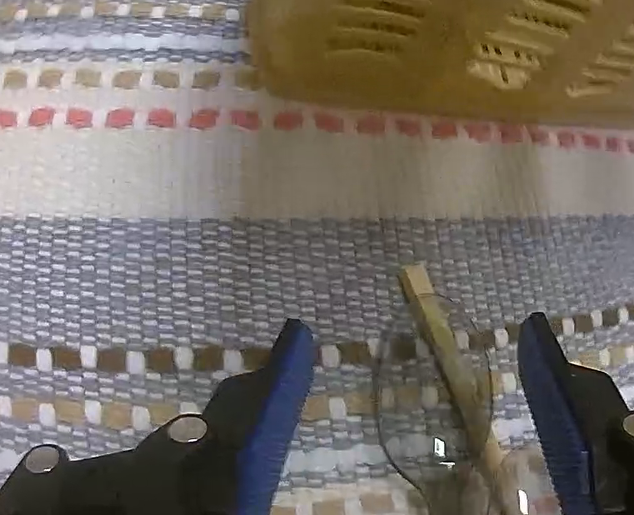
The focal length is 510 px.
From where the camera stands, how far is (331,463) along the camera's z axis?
0.129 m

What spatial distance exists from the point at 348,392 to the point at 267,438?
1.95 inches

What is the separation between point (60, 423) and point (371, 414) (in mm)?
85

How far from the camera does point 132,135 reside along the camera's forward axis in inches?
5.75

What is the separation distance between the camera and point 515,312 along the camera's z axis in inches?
5.99

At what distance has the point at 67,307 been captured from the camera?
0.128 m

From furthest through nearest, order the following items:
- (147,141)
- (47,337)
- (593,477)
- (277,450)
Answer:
(147,141) > (47,337) > (277,450) > (593,477)

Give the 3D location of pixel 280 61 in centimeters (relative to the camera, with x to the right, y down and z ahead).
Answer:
(-1.3, -5.8, 14.6)

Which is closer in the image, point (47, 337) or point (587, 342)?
point (47, 337)

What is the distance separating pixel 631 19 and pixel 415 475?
0.147 meters

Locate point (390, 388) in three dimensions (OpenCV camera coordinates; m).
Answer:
(0.019, 0.037, 0.138)

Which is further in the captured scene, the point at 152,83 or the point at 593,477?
the point at 152,83

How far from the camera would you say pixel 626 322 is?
0.519 ft

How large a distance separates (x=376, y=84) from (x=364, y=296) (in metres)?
0.066

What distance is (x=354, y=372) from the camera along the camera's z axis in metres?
0.138

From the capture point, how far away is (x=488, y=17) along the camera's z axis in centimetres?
12.2

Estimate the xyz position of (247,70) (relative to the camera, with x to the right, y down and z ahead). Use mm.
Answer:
(-25, -60, 159)

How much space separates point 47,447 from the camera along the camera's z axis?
0.078m

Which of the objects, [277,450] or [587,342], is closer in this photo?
[277,450]

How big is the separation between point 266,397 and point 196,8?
0.136 metres

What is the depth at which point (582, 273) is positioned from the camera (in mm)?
161

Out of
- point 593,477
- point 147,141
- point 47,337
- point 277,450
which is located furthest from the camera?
point 147,141

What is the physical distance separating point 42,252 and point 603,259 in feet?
0.605
